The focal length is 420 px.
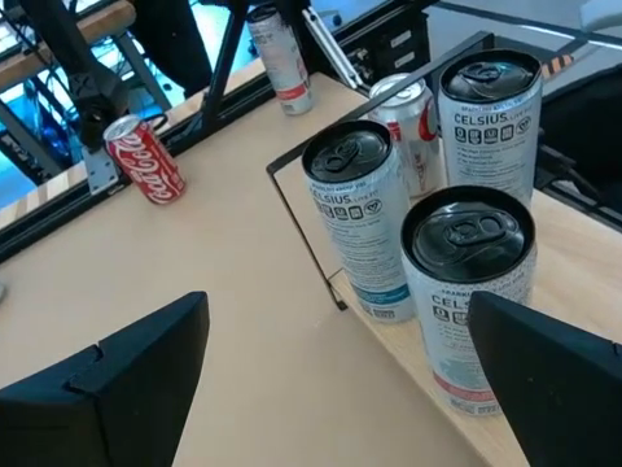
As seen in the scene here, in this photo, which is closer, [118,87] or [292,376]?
[292,376]

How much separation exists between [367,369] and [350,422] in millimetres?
50

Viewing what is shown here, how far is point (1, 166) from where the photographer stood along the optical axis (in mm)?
3140

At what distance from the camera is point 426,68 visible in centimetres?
32.0

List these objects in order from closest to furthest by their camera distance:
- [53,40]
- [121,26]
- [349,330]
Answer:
[349,330] < [53,40] < [121,26]

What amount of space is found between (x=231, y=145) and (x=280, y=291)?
34.3 cm

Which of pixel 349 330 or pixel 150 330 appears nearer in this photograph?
pixel 150 330

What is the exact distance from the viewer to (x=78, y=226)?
0.680 metres

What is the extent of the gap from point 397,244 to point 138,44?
8.273 ft

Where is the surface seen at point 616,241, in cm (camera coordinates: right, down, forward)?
(24.5, 0.7, 34.0)

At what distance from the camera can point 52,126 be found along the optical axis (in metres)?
2.648

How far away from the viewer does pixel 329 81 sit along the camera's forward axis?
77.1 cm

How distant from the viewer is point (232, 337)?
450mm

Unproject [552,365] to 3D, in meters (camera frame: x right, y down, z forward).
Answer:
(0.044, 0.024, 0.077)

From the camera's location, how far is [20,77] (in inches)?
70.31

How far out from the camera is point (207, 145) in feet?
2.443

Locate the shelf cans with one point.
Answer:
(467, 286)

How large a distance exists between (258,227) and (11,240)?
17.98 inches
